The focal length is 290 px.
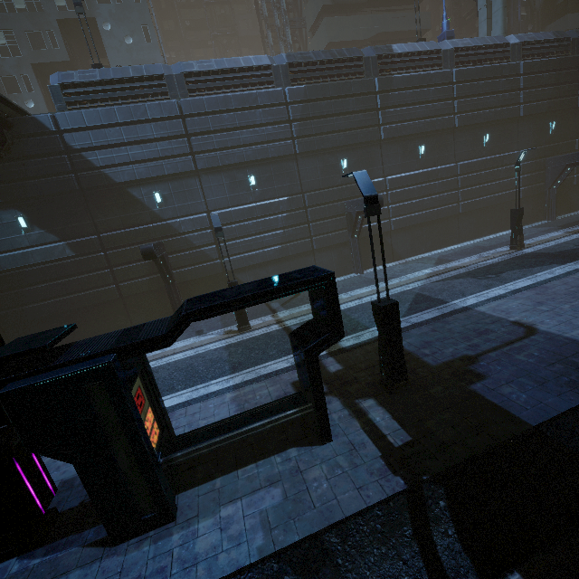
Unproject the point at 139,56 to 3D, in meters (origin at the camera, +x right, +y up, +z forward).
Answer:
(-13.51, 21.02, 26.12)

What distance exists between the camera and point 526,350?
27.0ft

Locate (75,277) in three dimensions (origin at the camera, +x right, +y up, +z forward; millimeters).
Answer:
(-11669, 666, 15789)

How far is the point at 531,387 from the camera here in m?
6.85

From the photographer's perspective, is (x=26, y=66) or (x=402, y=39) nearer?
(x=26, y=66)

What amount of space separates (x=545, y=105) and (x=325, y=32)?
20.1m

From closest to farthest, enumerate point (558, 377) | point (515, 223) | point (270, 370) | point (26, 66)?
point (558, 377) < point (270, 370) < point (515, 223) < point (26, 66)

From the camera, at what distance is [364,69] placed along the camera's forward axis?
18.3 metres

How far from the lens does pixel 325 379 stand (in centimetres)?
885

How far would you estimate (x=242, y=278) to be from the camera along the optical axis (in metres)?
18.5

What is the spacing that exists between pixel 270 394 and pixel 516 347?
24.0ft

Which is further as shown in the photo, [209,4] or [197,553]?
[209,4]

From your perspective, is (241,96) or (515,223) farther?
(515,223)

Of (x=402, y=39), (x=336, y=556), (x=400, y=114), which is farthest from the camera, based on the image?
(x=402, y=39)

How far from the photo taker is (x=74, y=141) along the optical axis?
14.6 metres

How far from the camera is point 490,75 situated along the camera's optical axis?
66.7 ft

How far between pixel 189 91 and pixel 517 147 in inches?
953

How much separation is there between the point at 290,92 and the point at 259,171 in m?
4.80

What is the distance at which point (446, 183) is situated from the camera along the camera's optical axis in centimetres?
2106

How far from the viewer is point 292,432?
23.0 ft

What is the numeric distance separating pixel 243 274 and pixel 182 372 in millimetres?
8443

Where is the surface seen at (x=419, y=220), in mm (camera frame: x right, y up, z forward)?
(9431, 5028, 21031)

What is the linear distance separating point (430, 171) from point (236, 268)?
1521 cm
